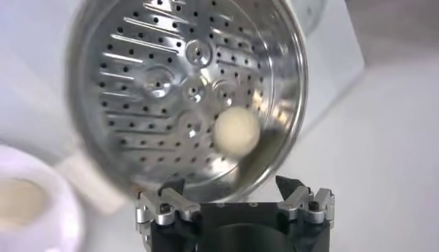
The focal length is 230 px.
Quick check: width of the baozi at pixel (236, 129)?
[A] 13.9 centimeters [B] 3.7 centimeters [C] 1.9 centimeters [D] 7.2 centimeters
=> D
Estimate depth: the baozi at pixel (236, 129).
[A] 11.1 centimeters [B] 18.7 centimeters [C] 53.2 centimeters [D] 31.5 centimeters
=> D
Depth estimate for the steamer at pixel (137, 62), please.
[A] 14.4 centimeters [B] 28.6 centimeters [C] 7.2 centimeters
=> B
